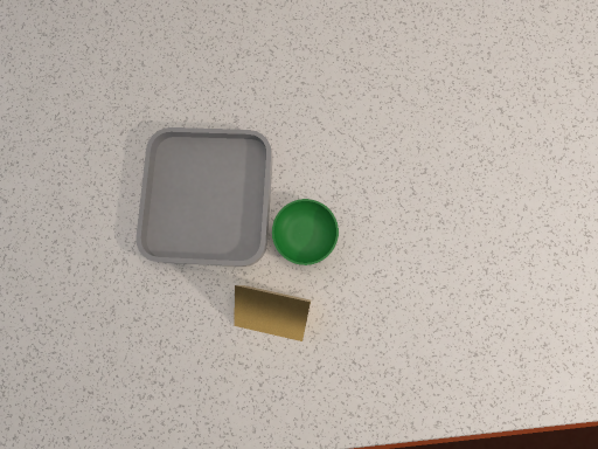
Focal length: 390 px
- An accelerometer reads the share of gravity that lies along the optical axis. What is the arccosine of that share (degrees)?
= 9
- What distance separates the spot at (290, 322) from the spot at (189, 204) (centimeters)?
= 21.9
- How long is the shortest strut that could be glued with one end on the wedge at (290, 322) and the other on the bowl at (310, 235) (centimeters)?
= 4.3
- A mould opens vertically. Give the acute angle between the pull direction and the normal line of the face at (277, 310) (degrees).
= 47
